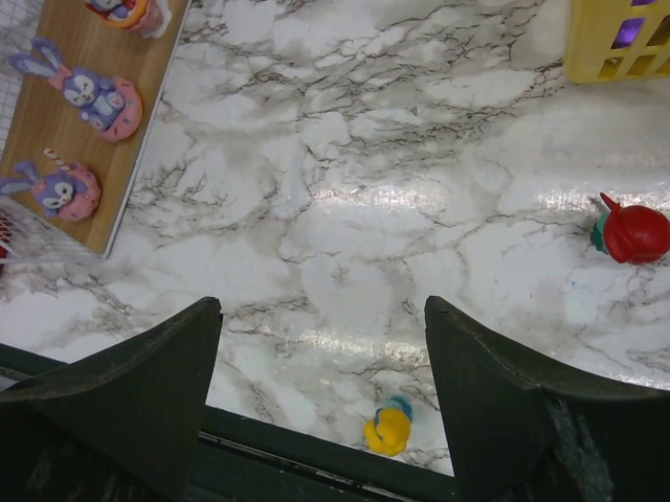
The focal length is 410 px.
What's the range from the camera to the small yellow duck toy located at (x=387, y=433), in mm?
273 millimetres.
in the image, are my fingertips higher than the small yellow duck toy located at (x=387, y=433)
Yes.
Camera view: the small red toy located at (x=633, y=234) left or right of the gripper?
Right.
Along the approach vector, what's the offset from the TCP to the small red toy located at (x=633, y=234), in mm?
72 millimetres.
